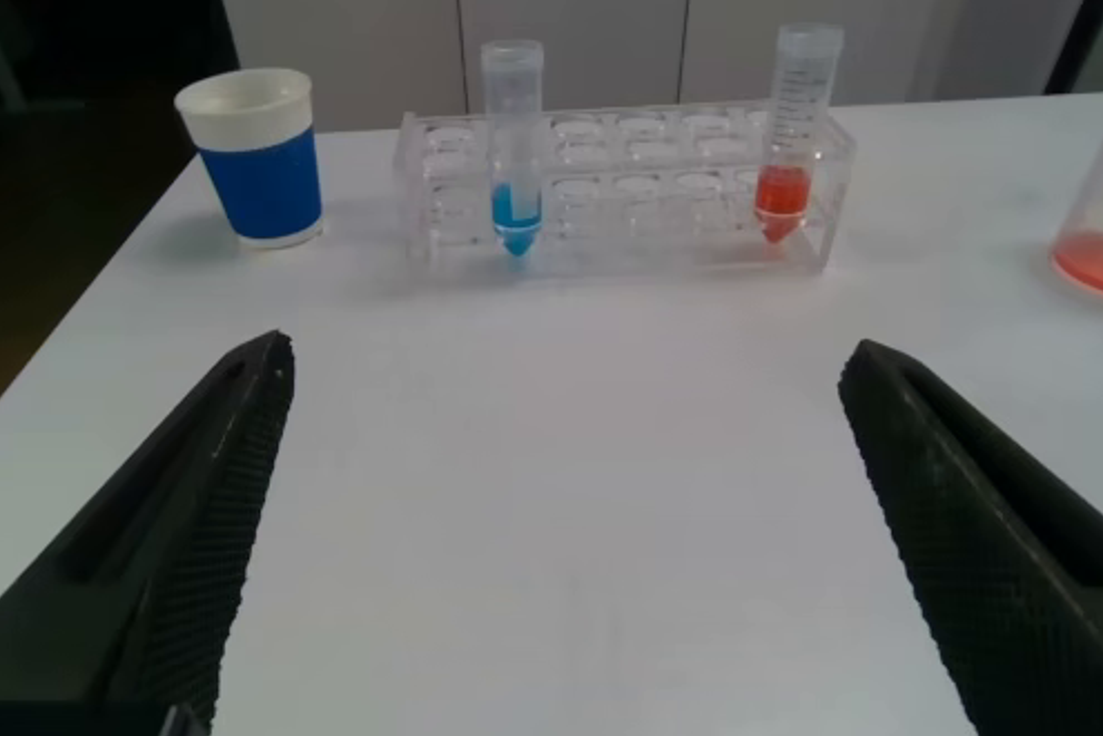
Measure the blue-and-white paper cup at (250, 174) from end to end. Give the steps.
Real size ≈ 10.6 cm
Edges: (242, 72), (257, 245)
Size in pixels = sqrt((257 - 242)^2 + (245 - 72)^2) = 174 px
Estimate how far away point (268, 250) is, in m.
0.46
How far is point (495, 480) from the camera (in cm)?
30.2
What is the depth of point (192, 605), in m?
0.08
